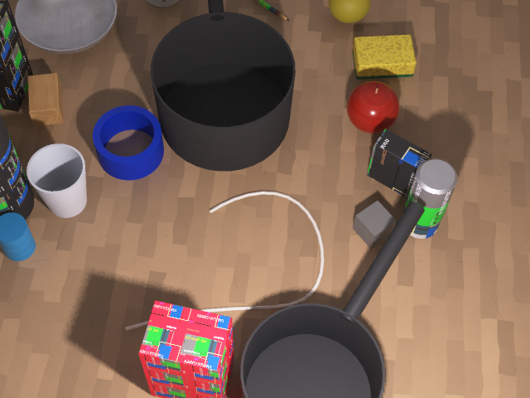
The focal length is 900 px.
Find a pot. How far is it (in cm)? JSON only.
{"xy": [224, 89], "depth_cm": 135.8}
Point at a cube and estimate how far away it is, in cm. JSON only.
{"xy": [373, 224], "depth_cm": 121.2}
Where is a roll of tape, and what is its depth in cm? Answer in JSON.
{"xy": [124, 123], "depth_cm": 130.7}
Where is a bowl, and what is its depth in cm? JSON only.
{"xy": [65, 23], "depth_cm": 141.3}
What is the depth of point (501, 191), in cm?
128.6
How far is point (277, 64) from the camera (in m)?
1.324
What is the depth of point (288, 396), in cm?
113.1
